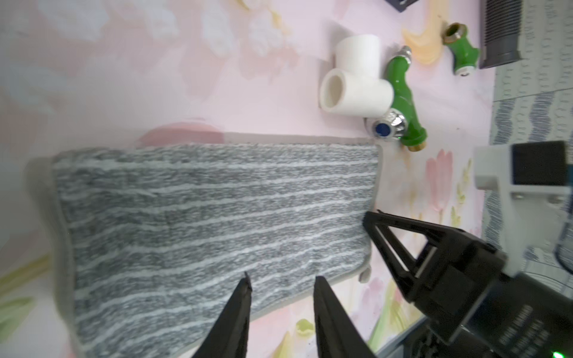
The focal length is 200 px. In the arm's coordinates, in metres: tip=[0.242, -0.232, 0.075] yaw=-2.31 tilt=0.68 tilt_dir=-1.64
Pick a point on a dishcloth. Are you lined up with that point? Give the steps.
Dishcloth: pixel (201, 223)
Going straight down, the gripper lands at: (239, 243)
Error right in the image: about -0.025 m
Error up in the image: about 0.019 m
Image right, in the arm's axes = (cos(yaw), sin(yaw)) = (cos(-2.31), sin(-2.31)) = (-0.674, -0.739)
Image up, in the arm's axes = (-sin(yaw), cos(yaw)) = (0.739, -0.674)
Move = error right * image right + error up * image up = -0.025 * (-0.674, -0.739) + 0.019 * (0.739, -0.674) = (0.031, 0.006) m
Target = tip + move = (0.242, -0.232) + (0.031, 0.006) = (0.273, -0.226) m
Length of the move = sqrt(0.031^2 + 0.006^2) = 0.032 m
Lined up (within 0.02 m)? 0.032 >= 0.02, so no
